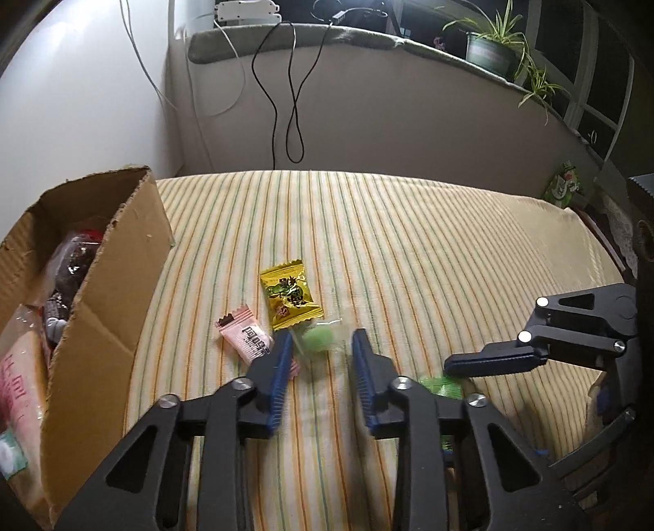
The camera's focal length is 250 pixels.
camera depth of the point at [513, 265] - 0.19 meters
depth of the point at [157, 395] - 0.10 meters
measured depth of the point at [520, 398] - 0.11 meters
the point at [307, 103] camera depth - 0.43 meters
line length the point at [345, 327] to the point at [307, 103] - 0.48 meters
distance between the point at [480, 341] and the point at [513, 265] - 0.10 meters
